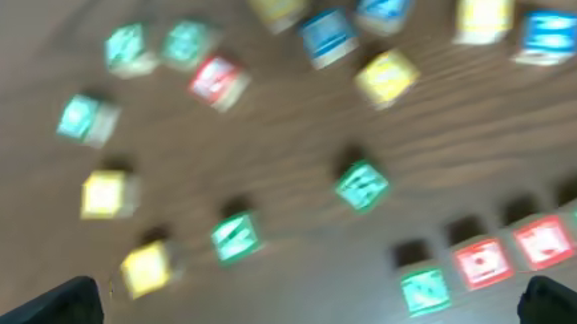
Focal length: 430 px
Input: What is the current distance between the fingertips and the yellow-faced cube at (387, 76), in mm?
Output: 260 mm
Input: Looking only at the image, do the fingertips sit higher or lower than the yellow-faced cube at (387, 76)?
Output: lower
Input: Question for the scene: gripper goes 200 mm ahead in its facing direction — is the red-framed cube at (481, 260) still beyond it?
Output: no
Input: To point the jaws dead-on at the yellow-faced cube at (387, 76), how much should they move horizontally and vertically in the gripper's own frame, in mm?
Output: right: 62 mm and down: 23 mm
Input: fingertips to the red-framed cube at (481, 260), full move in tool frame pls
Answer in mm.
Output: right: 126 mm, down: 135 mm and forward: 171 mm
